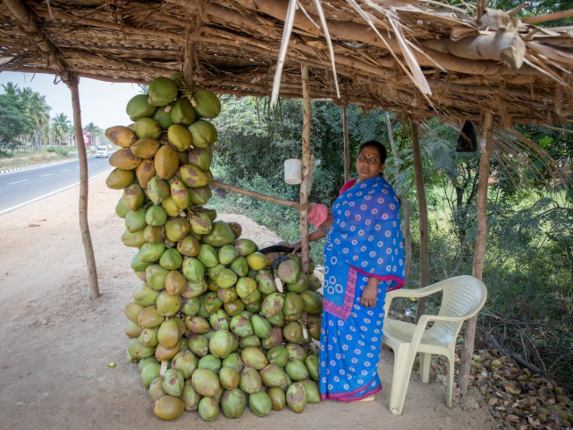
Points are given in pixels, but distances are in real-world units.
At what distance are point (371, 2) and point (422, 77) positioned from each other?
347 mm

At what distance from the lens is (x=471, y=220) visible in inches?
242

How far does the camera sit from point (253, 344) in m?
2.64

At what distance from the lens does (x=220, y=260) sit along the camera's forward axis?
2.62m

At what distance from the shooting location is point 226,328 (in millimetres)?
2615

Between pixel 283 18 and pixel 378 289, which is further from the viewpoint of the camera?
pixel 378 289

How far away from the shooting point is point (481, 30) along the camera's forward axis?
143 centimetres

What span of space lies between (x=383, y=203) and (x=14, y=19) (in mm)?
2548

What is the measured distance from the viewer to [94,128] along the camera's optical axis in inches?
2912

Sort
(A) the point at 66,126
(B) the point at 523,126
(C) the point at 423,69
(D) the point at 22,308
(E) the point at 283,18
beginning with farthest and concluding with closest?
(A) the point at 66,126, (B) the point at 523,126, (D) the point at 22,308, (C) the point at 423,69, (E) the point at 283,18

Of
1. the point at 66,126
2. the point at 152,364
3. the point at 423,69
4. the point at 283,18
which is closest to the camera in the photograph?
the point at 283,18

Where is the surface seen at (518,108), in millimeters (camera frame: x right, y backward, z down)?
(1423, -2497, -651)

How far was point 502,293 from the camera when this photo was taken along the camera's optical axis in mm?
4920

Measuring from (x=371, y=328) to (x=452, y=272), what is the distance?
3306mm

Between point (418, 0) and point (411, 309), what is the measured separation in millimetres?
4079

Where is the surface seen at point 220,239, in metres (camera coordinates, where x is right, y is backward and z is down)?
(-0.44, -2.66, 0.17)

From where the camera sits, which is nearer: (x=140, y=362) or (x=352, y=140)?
(x=140, y=362)

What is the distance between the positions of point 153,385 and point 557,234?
435 cm

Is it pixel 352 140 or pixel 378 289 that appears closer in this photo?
pixel 378 289

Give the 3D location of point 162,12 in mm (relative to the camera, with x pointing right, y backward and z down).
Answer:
(-702, -2276, -1148)

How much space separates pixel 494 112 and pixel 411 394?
2.03 metres

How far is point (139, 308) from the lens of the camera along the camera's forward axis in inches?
104

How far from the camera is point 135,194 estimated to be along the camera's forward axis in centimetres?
250
